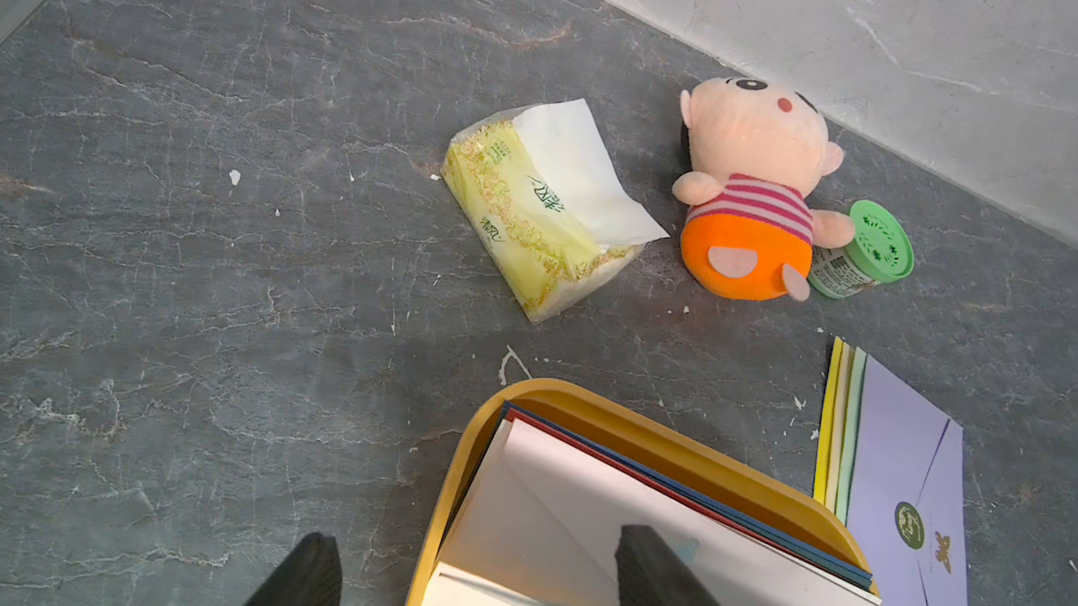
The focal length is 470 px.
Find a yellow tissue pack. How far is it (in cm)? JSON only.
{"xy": [542, 208], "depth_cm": 30.1}
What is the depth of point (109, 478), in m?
0.225
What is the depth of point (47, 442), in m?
0.222
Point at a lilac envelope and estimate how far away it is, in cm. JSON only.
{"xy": [896, 462], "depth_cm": 36.9}
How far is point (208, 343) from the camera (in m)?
0.258
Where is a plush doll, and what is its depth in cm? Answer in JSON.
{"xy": [745, 186], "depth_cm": 34.2}
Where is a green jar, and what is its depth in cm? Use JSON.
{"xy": [868, 251], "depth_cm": 37.9}
